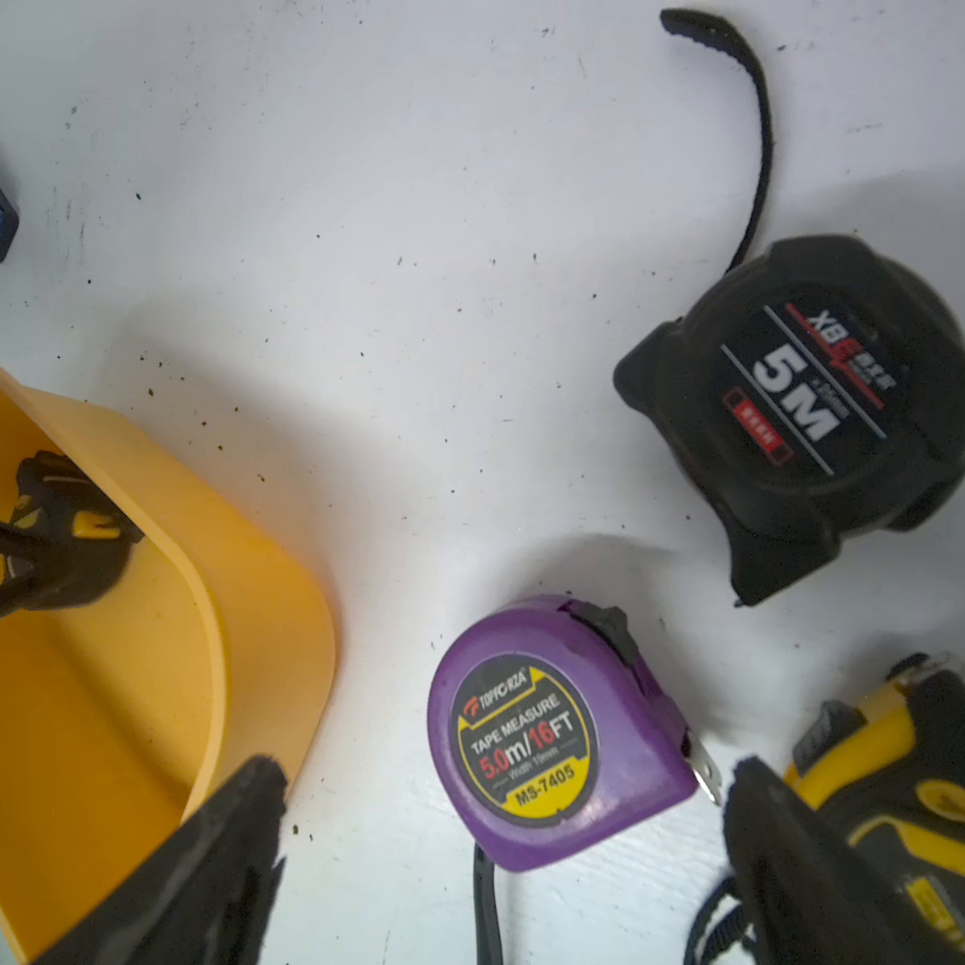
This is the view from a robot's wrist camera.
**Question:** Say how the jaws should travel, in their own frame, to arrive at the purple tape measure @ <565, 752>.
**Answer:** right by 2.0 centimeters, down by 4.1 centimeters and forward by 3.9 centimeters

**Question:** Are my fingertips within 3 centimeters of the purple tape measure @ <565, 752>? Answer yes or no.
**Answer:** no

